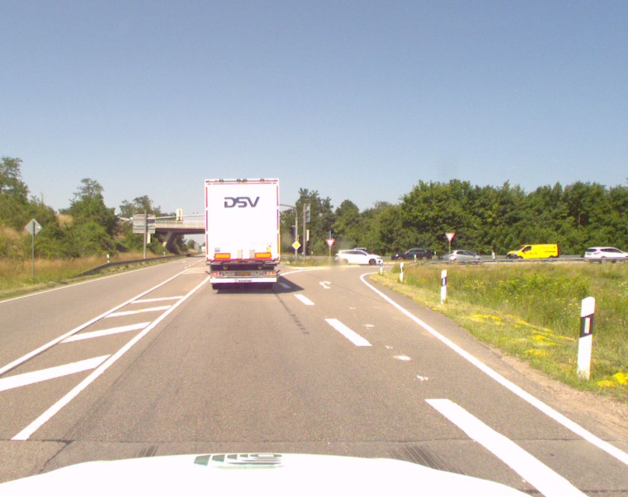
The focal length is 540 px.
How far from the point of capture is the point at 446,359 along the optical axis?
7820 mm

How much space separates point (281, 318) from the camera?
39.7ft

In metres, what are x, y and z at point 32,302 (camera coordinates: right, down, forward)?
(-8.55, 1.63, 15.30)

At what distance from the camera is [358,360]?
759 centimetres

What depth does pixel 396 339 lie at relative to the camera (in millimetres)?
9402

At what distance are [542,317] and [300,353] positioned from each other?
7127 millimetres

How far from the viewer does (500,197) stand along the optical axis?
7492 centimetres

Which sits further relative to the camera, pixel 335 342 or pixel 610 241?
pixel 610 241

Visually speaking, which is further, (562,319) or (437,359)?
(562,319)

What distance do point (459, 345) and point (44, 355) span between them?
252 inches

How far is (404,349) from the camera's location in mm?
8550

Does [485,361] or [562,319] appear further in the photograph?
[562,319]

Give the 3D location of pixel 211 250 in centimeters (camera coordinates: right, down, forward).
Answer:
(-361, 6, 1828)

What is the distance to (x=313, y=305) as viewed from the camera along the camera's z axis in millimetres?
14892

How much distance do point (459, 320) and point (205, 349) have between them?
5.88m

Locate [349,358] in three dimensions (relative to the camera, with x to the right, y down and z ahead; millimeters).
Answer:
(435, 1513, 7743)

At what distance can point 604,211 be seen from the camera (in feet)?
247

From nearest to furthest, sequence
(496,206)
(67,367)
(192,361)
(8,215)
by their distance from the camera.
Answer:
1. (67,367)
2. (192,361)
3. (8,215)
4. (496,206)

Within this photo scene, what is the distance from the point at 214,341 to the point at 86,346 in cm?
208

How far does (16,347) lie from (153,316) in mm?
4147

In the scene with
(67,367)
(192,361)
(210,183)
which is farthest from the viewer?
(210,183)

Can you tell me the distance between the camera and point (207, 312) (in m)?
13.0

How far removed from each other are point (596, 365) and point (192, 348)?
17.8 feet
